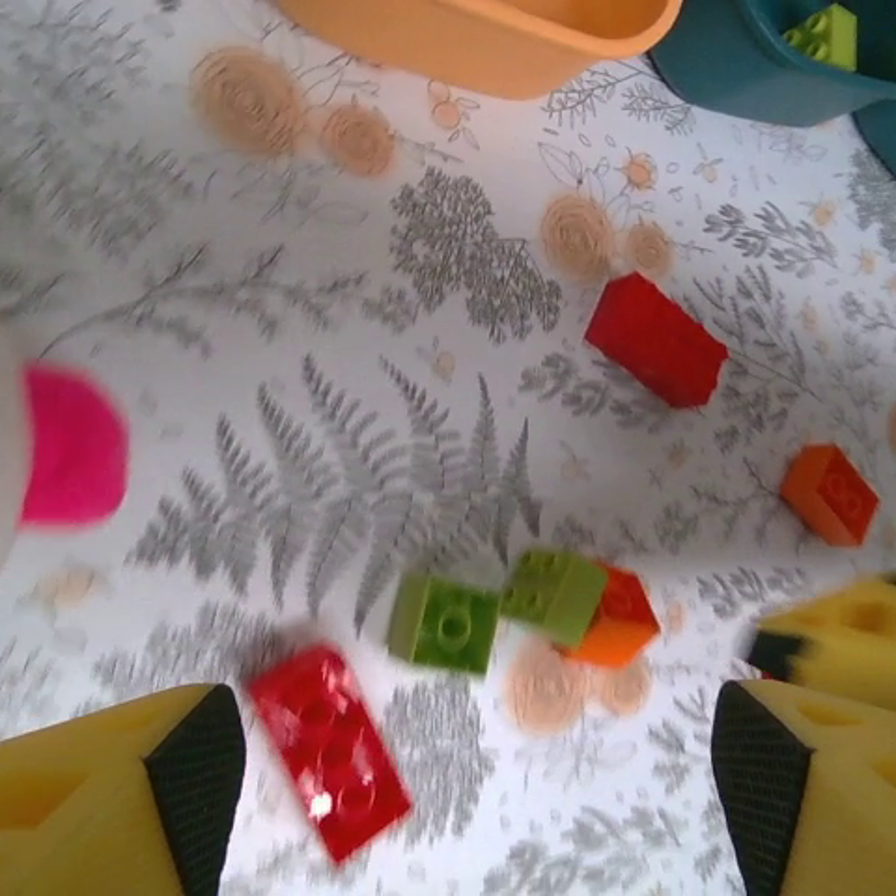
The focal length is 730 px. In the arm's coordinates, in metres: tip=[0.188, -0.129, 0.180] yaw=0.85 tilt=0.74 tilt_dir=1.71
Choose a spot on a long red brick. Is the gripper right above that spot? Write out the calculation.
Long red brick: pixel (327, 753)
Where the gripper would land: (214, 594)
Error right in the picture ≈ 0.032 m
Error up in the picture ≈ -0.052 m
Picture right, in the arm's axes = (cos(yaw), sin(yaw)) = (cos(0.85), sin(0.85)) = (0.660, 0.751)
Picture up, in the arm's axes = (-sin(yaw), cos(yaw)) = (-0.751, 0.660)
Move = error right × picture right + error up × picture up = 0.032 × (0.660, 0.751) + (-0.052) × (-0.751, 0.660) = (0.060, -0.010) m
Goal = tip + move = (0.188, -0.129) + (0.060, -0.010) = (0.248, -0.139) m
Length of the move = √(0.060² + (-0.010)²) = 0.061 m
Lined up (within 0.02 m)? 0.061 ≥ 0.02, so no
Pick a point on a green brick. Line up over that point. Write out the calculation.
Green brick: pixel (445, 620)
Where the gripper would land: (214, 594)
Error right in the picture ≈ 0.076 m
Error up in the picture ≈ -0.013 m
Picture right, in the arm's axes = (cos(yaw), sin(yaw)) = (cos(0.85), sin(0.85)) = (0.660, 0.751)
Picture up, in the arm's axes = (-sin(yaw), cos(yaw)) = (-0.751, 0.660)
Move = error right × picture right + error up × picture up = 0.076 × (0.660, 0.751) + (-0.013) × (-0.751, 0.660) = (0.060, 0.048) m
Goal = tip + move = (0.188, -0.129) + (0.060, 0.048) = (0.248, -0.081) m
Length of the move = √(0.060² + 0.048²) = 0.077 m
Lined up before moving (within 0.02 m)? 0.077 ≥ 0.02, so no
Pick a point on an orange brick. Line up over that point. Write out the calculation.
Orange brick: pixel (831, 493)
Where the gripper would land: (214, 594)
Error right in the picture ≈ 0.295 m
Error up in the picture ≈ 0.031 m
Picture right, in the arm's axes = (cos(yaw), sin(yaw)) = (cos(0.85), sin(0.85)) = (0.660, 0.751)
Picture up, in the arm's axes = (-sin(yaw), cos(yaw)) = (-0.751, 0.660)
Move = error right × picture right + error up × picture up = 0.295 × (0.660, 0.751) + 0.031 × (-0.751, 0.660) = (0.171, 0.242) m
Goal = tip + move = (0.188, -0.129) + (0.171, 0.242) = (0.359, 0.113) m
Length of the move = √(0.171² + 0.242²) = 0.296 m
Lined up before moving (within 0.02 m)? 0.296 ≥ 0.02, so no
